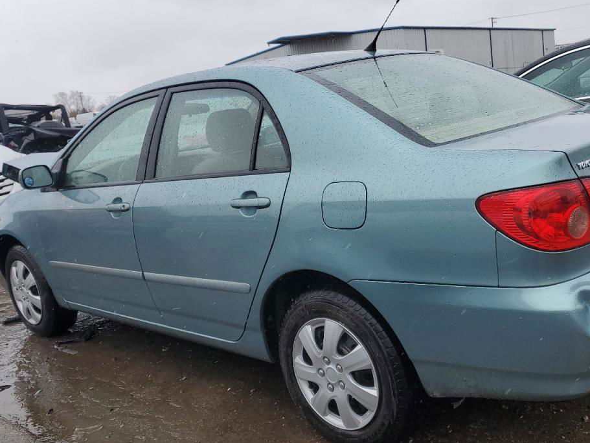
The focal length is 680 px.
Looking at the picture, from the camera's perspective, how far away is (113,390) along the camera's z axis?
12.5ft

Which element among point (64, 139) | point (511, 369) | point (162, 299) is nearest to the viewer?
point (511, 369)

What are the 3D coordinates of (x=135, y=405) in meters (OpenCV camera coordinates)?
(-0.83, 0.96, 3.59)

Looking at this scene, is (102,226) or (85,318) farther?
(85,318)

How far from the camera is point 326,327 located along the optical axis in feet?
8.77

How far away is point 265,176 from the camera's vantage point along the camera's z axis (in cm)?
292

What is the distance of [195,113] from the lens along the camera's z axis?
3.43 metres

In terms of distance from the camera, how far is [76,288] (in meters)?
4.30

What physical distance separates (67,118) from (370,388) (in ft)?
47.3

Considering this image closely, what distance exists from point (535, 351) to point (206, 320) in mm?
1700

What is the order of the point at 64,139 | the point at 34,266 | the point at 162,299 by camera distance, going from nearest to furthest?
the point at 162,299, the point at 34,266, the point at 64,139

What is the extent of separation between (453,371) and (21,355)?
3.34m

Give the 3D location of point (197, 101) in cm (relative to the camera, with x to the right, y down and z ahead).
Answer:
(-48, -59, 344)

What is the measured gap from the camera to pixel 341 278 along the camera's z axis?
8.33ft

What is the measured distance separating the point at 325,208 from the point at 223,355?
1.86 metres

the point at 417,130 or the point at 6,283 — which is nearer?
the point at 417,130

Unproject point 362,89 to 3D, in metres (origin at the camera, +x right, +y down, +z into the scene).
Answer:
(0.28, -0.55, 2.87)

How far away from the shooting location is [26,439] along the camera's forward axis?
337 centimetres

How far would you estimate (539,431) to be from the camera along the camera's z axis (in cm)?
274

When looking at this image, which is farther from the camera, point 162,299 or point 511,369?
point 162,299

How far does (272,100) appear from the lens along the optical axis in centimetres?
298

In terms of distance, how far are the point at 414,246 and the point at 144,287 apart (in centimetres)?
182

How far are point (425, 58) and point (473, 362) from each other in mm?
1760
